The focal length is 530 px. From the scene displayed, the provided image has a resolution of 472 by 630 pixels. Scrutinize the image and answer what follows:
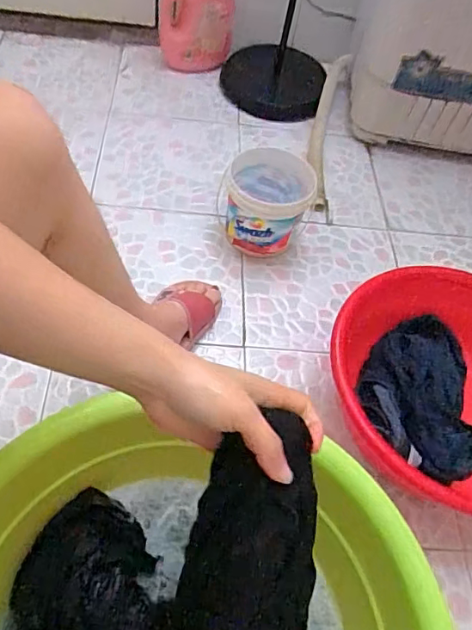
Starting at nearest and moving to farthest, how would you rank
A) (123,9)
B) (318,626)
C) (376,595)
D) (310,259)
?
1. (376,595)
2. (318,626)
3. (310,259)
4. (123,9)

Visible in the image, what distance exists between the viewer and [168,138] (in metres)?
1.143

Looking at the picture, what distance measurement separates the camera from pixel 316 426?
0.424 meters

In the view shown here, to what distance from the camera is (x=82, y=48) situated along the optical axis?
3.912ft

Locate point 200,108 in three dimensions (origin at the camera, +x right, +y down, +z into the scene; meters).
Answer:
(-0.081, -0.469, 1.196)

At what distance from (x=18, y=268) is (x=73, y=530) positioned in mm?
361

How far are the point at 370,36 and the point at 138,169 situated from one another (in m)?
0.589

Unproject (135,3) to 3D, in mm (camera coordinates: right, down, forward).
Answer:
(-221, -680, 1146)

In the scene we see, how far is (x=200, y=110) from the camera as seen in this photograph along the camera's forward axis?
119.0 centimetres

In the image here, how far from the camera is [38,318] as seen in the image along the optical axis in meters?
0.347

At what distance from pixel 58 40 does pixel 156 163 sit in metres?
0.411

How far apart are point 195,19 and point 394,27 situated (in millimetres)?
428

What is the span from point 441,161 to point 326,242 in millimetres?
365

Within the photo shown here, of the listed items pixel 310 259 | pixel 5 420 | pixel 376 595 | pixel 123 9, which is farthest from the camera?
pixel 123 9

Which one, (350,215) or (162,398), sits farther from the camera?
(350,215)

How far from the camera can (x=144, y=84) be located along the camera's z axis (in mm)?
1206

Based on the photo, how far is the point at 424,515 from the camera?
736mm

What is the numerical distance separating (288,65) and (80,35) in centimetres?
48.9

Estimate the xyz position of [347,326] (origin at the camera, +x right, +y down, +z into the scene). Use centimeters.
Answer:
(16.1, 1.6, 78.1)

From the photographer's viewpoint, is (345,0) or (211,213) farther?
(345,0)

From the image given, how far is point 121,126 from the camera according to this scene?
3.731ft

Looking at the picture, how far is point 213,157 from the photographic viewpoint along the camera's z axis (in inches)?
44.52
